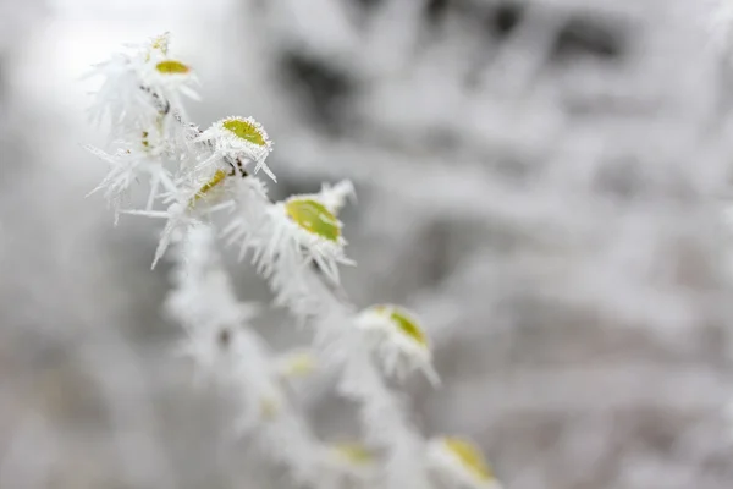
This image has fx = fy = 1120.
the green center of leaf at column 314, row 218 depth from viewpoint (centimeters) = 19.8
